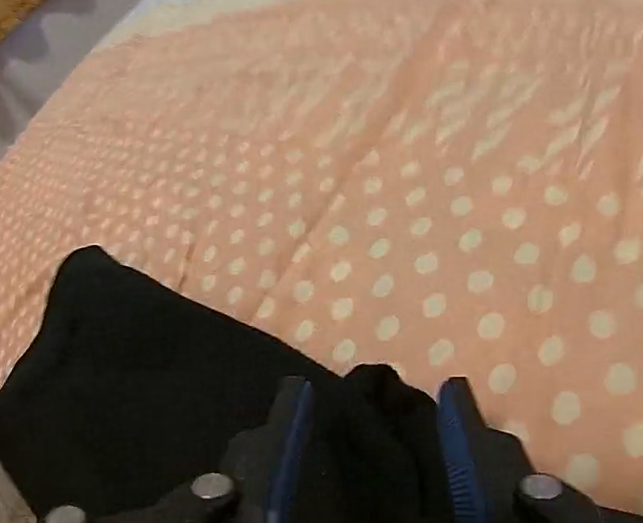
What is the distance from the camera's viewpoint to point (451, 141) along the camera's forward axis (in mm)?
220

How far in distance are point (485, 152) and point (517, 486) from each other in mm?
163

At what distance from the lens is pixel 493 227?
18.2 centimetres

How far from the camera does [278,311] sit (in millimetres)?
217

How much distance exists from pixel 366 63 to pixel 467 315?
19.0 centimetres

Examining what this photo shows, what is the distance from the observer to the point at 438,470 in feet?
0.442

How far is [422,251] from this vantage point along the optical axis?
193 millimetres

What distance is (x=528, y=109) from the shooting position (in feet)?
0.677

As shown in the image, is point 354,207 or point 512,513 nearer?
point 512,513

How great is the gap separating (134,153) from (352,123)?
0.672 feet

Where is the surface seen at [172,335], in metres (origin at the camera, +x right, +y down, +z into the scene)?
(-0.070, 0.034, 0.221)

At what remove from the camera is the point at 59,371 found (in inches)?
9.47

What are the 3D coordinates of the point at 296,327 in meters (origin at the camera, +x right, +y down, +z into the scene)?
(-0.011, 0.027, 0.204)

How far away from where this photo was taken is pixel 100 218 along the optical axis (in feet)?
1.147

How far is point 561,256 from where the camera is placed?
0.522 ft

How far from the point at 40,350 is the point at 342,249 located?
190mm

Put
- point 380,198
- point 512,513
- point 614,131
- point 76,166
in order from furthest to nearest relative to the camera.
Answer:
point 76,166 > point 380,198 > point 614,131 > point 512,513

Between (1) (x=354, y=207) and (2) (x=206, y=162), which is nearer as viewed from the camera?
(1) (x=354, y=207)

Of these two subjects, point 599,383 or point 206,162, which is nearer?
point 599,383

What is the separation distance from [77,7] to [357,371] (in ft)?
5.371

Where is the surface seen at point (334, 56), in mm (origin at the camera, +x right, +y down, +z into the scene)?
(7, -137, 312)

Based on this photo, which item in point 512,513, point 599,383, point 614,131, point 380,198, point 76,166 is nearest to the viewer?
point 512,513

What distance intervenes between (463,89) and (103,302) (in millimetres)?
222
